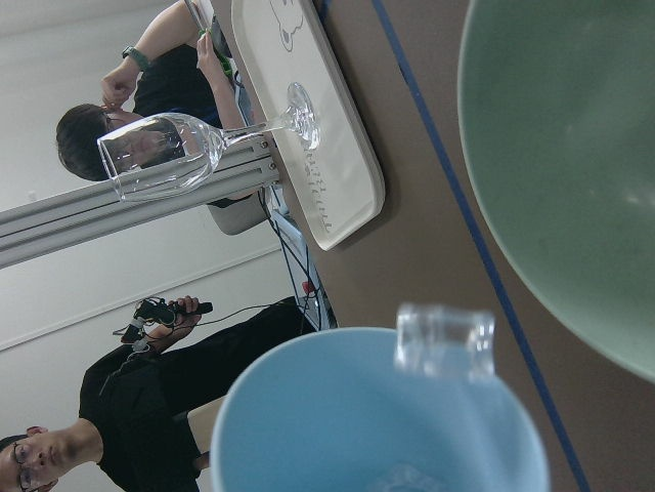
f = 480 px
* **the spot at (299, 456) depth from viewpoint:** 18.0 cm.
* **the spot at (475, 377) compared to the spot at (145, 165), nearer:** The spot at (475, 377).
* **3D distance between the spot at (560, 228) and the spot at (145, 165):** 36.9 cm.
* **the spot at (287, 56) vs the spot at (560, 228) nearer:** The spot at (560, 228).
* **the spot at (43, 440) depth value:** 144.5 cm.
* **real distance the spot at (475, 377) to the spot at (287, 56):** 39.5 cm.
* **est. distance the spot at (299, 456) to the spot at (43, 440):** 160.9 cm.
